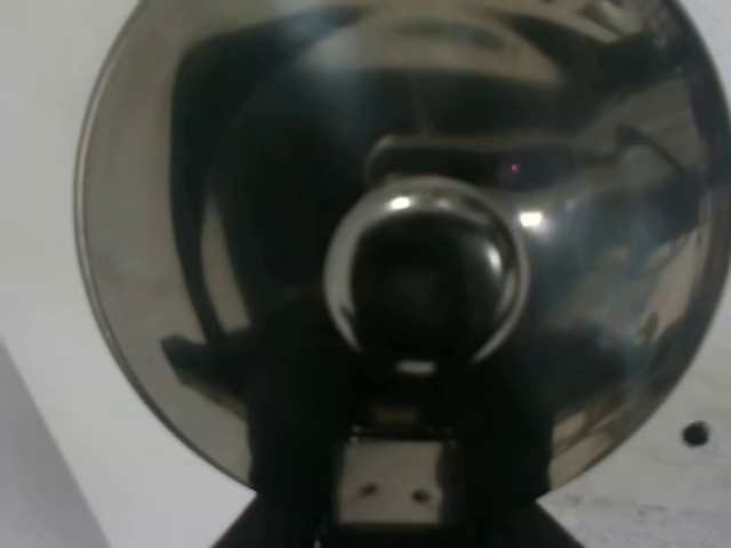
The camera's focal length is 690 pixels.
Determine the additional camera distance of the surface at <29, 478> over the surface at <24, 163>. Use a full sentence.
The depth offset of the surface at <29, 478> relative to the surface at <24, 163> is 3.5 inches.
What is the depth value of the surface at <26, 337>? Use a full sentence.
The distance from the camera to the surface at <26, 337> is 15.6 inches.
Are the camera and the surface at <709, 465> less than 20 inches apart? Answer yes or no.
yes
